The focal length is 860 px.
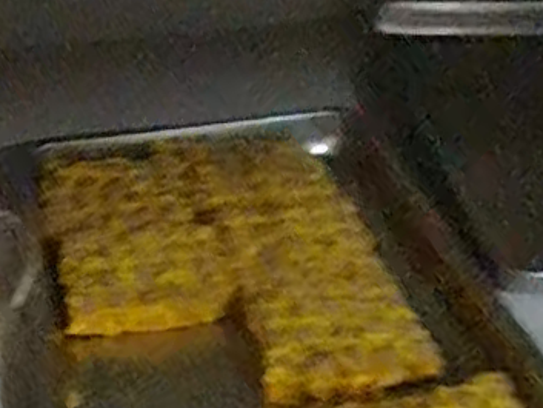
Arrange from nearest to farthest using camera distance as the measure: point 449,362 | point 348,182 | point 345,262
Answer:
point 449,362 < point 345,262 < point 348,182

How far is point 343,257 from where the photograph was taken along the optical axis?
802 mm

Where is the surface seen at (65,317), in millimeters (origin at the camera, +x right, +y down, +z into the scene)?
(-179, 99, 732)

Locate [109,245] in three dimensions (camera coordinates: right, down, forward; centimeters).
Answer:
(-15.0, 3.9, 78.5)

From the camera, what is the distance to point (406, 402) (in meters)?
0.675

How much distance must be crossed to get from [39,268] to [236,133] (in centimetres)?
30.5

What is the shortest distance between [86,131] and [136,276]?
0.789 ft

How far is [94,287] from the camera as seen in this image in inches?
29.33

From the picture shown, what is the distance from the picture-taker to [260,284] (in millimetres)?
767

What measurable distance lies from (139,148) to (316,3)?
338 millimetres

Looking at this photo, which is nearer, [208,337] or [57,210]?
[208,337]

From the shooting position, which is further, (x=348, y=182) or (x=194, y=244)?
(x=348, y=182)

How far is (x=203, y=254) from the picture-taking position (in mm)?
785

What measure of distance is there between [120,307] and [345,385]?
0.205 meters

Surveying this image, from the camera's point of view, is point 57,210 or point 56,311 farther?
point 57,210

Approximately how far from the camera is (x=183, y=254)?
0.785 meters

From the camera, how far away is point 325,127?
37.79 inches

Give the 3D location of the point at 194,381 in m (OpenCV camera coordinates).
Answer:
(-0.062, 0.143, 0.692)

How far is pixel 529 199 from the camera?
0.831 metres

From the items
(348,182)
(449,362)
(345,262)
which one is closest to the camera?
(449,362)

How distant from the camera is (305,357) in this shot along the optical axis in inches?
27.57

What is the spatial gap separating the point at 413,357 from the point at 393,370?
0.072 feet
